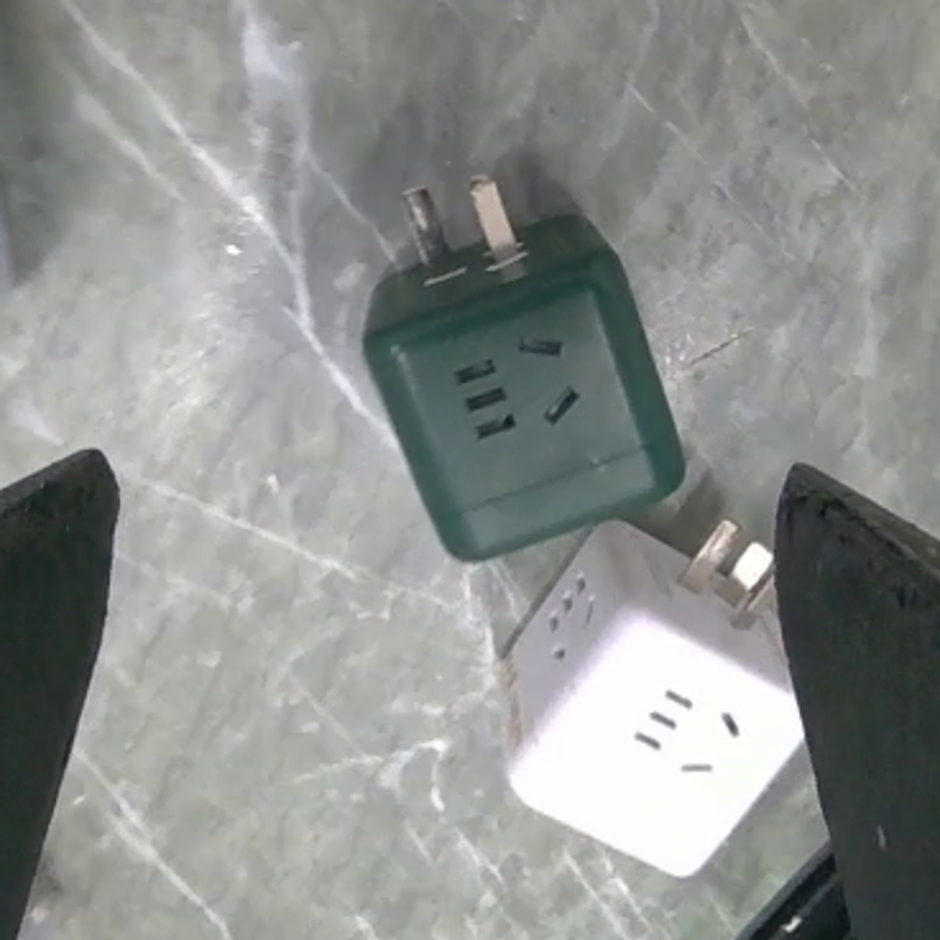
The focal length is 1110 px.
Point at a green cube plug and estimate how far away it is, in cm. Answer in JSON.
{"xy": [512, 363], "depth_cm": 22.7}
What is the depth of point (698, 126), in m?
0.272
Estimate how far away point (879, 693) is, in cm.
10.8
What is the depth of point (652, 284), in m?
0.283
